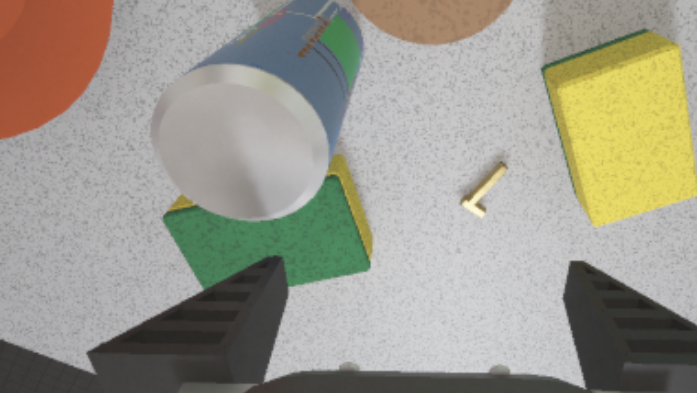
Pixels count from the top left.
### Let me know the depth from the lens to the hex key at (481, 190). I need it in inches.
11.3 inches.

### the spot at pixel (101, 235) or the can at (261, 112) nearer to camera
The can at (261, 112).

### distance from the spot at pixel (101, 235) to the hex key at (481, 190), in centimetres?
25.5 centimetres.

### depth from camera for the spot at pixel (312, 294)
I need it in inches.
14.1 inches.

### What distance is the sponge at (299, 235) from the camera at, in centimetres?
28.9 centimetres.

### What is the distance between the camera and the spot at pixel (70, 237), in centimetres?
35.1 centimetres.

